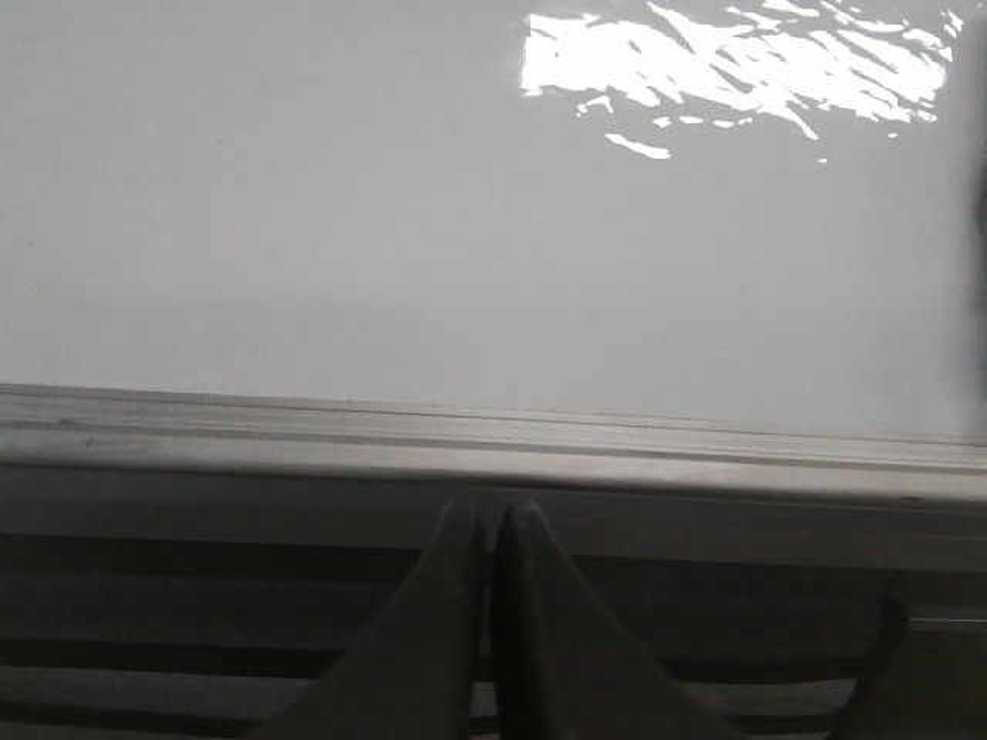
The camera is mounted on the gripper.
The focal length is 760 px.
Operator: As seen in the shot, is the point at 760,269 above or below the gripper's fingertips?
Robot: above
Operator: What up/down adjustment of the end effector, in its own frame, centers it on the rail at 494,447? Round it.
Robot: down: 3 centimetres
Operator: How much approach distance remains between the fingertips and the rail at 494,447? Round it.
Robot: ~8 centimetres
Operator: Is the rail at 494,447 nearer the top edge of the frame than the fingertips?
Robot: yes
